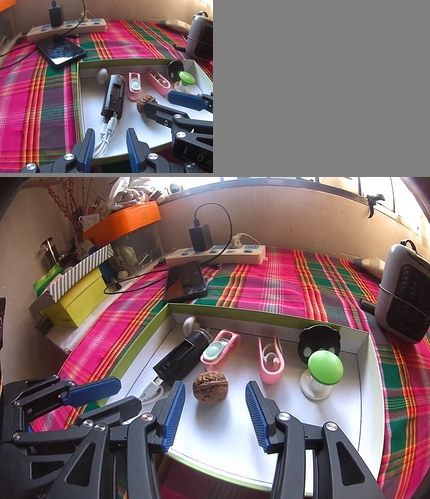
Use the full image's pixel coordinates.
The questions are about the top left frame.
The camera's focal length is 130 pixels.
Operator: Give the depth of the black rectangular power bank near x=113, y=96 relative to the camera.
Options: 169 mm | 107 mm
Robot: 169 mm
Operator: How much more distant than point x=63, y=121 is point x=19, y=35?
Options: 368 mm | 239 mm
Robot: 239 mm
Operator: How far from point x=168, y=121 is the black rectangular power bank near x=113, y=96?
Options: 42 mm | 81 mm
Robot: 81 mm
